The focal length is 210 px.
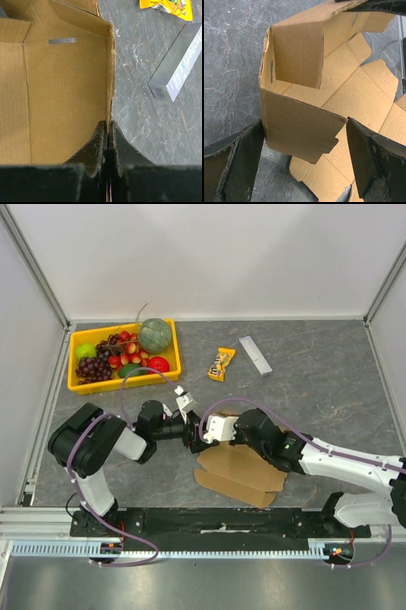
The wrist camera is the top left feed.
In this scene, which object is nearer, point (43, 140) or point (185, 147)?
point (43, 140)

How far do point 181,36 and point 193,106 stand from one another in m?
0.20

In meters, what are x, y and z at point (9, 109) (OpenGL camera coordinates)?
(-0.086, -0.008, -0.202)

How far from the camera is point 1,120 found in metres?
0.20

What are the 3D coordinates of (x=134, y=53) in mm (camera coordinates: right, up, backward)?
(54, 75, -329)

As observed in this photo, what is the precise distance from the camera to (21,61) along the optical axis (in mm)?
202

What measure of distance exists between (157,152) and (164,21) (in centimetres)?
26.1

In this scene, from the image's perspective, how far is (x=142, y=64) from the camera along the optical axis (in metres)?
0.35

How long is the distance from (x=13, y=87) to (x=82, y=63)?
0.246 ft

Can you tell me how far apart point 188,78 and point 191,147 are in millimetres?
207

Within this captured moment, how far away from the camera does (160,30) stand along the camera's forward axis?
1.198 ft

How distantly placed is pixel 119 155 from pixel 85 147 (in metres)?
0.02

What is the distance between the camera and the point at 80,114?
184 millimetres

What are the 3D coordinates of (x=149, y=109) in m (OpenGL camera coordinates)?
(0.091, -0.015, -0.387)

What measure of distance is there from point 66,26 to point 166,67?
0.808ft

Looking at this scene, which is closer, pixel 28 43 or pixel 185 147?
pixel 28 43

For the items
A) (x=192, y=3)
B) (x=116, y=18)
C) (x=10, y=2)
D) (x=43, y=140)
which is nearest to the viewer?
(x=10, y=2)

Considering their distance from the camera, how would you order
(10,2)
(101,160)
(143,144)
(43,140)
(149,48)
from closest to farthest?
1. (101,160)
2. (10,2)
3. (43,140)
4. (149,48)
5. (143,144)

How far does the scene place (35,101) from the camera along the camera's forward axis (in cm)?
20.9

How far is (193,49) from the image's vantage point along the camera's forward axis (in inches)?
15.05

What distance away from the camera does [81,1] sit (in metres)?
0.15

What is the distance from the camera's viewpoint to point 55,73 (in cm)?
19.2

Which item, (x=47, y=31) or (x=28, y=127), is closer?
(x=47, y=31)
